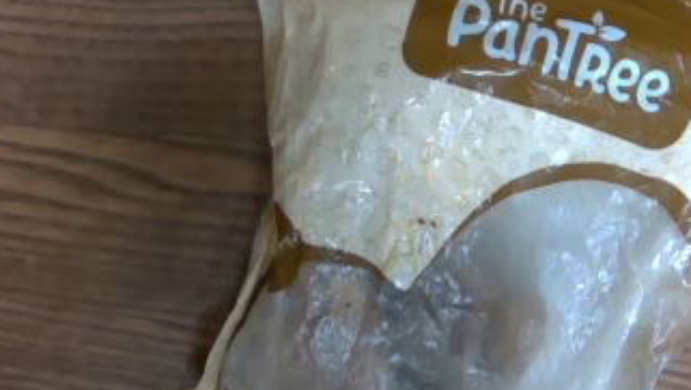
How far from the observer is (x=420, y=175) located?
16.3 cm

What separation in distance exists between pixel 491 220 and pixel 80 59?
12.2 cm

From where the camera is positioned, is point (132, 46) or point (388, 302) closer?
point (388, 302)

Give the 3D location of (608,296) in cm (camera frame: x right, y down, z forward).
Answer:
(6.6, 2.5, 17.0)

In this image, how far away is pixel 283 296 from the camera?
0.585 feet

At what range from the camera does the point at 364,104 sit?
162 millimetres

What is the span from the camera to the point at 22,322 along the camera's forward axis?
22.4cm

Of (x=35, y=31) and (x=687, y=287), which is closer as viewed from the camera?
(x=687, y=287)

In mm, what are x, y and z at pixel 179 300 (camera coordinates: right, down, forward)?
(-50, 32, 216)

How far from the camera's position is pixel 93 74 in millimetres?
201

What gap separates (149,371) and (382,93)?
0.404ft

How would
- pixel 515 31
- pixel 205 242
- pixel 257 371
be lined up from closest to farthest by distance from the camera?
pixel 515 31
pixel 257 371
pixel 205 242

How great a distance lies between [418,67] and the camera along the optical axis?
160mm

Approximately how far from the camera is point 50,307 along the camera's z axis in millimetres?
222

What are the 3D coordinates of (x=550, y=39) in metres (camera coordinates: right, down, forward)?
(0.047, -0.035, 0.159)

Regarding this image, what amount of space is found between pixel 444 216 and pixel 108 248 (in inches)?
4.21

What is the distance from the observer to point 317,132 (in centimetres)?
16.7

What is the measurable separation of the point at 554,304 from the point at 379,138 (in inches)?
2.37

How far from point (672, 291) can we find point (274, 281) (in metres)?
0.102

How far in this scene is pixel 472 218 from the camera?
0.165 m

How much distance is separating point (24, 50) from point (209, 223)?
0.226 feet

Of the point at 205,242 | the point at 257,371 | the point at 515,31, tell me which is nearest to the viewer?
the point at 515,31
